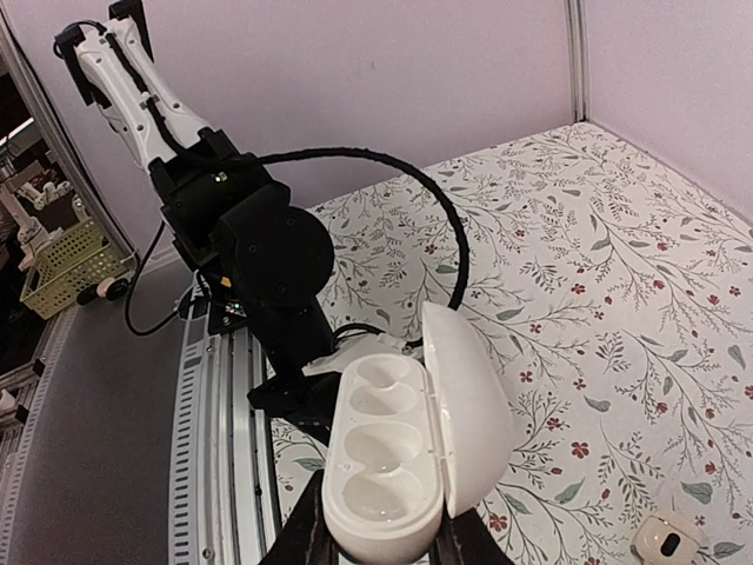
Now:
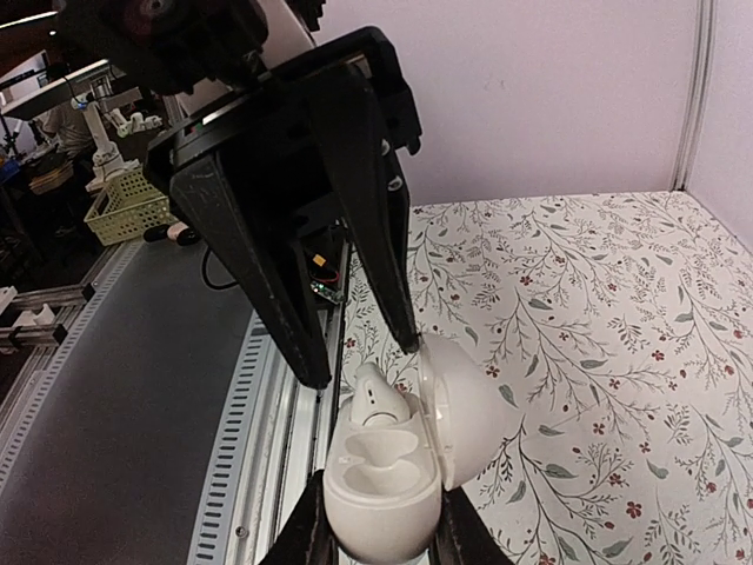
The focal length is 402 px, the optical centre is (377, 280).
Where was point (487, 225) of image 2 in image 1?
[387, 205]
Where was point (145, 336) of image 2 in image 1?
[94, 394]
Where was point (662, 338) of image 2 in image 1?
[580, 270]
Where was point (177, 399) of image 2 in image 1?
[131, 446]
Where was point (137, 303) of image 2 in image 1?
[82, 365]
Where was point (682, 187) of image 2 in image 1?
[584, 117]
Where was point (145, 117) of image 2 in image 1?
[56, 184]
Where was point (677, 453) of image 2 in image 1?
[616, 382]
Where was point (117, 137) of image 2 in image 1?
[35, 211]
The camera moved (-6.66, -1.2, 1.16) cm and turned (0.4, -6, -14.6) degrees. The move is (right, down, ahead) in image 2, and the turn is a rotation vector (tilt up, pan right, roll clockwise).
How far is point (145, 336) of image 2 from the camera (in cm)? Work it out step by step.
Same point in image 1: (94, 394)
Lens distortion: too large to triangulate
Depth by eye: about 53.2 cm
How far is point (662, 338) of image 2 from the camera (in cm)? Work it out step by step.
Same point in image 1: (580, 270)
Lens distortion: too large to triangulate
Depth by eye: about 40.9 cm
